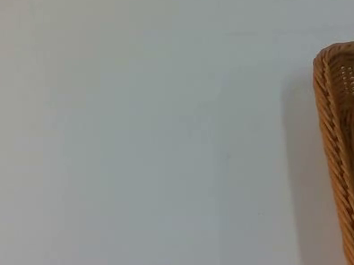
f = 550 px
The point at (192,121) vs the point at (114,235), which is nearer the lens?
point at (114,235)
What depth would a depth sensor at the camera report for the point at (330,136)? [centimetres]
46.2
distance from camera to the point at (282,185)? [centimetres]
49.8
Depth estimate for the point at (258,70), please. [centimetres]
61.0
